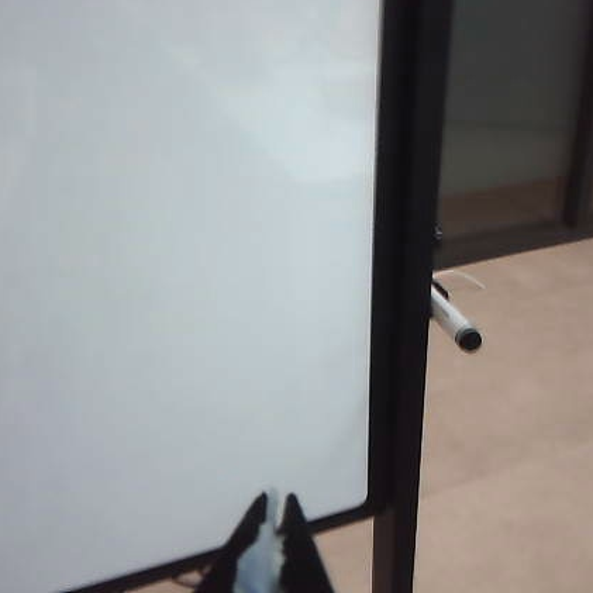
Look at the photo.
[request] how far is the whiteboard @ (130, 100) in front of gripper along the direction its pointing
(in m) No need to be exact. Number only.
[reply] 0.24
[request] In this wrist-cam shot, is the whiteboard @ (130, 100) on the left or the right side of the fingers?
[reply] left
